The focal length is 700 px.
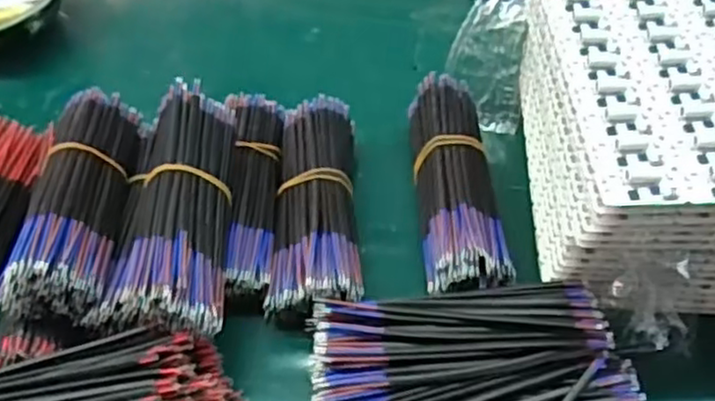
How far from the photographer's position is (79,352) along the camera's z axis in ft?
1.180

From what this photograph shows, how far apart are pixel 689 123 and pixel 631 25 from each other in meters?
0.077

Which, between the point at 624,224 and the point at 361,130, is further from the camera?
the point at 361,130

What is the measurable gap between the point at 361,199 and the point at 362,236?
33mm

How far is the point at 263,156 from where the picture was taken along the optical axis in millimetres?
446

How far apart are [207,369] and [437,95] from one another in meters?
0.221

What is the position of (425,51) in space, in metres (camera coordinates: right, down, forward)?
(0.053, -0.117, 0.552)

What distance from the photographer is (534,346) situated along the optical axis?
346mm

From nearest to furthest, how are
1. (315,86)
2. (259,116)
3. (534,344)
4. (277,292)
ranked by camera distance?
(534,344) → (277,292) → (259,116) → (315,86)

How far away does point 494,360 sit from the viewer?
34.4 centimetres

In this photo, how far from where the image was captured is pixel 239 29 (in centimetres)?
59.3

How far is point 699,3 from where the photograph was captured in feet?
1.256

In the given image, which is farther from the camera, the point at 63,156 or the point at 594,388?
the point at 63,156

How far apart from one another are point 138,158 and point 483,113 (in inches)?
9.28

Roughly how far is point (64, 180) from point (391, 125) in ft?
0.730

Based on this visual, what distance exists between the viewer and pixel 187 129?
406 millimetres

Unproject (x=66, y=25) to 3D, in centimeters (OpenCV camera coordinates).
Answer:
(-25.4, -15.2, 61.4)

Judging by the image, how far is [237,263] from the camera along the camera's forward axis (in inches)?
15.46

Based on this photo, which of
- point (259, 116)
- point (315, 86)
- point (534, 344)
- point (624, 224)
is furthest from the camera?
point (315, 86)

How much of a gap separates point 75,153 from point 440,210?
21.1cm

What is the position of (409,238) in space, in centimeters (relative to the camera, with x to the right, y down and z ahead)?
(3.2, 2.4, 43.4)

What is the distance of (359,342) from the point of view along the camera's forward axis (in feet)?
1.166

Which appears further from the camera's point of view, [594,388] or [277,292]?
[277,292]
